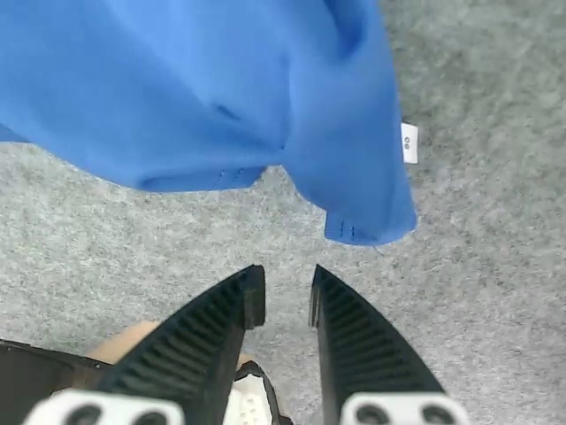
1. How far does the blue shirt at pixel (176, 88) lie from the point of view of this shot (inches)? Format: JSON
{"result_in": 6.3}
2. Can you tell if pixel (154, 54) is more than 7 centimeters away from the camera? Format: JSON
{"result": true}
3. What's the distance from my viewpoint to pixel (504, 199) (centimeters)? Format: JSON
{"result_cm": 18.5}
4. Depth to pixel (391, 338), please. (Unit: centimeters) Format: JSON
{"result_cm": 9.8}
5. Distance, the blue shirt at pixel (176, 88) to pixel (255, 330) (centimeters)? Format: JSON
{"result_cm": 15.1}
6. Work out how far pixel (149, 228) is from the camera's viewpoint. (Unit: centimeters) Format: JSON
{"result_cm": 20.9}
